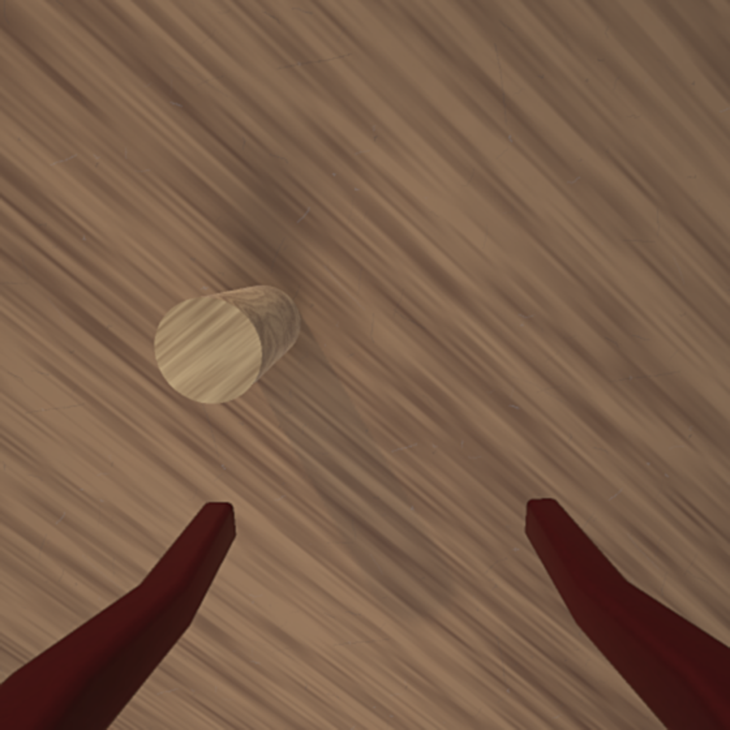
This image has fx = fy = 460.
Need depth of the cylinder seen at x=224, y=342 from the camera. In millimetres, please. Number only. 132
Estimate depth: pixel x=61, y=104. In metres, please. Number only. 0.180
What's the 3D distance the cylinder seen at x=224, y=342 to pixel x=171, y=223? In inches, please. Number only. 3.4
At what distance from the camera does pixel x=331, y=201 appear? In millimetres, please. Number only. 185
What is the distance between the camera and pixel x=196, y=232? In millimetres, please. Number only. 189
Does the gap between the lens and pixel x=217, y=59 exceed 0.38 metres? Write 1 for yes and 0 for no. 0
